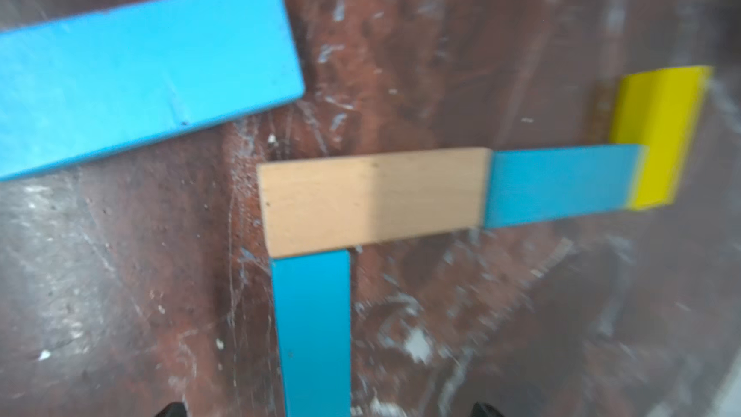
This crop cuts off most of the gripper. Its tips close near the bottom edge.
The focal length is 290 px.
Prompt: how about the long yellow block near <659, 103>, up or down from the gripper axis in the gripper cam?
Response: up

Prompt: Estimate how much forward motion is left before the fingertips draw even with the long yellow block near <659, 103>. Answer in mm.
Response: 83

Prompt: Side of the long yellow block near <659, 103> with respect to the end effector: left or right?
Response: right

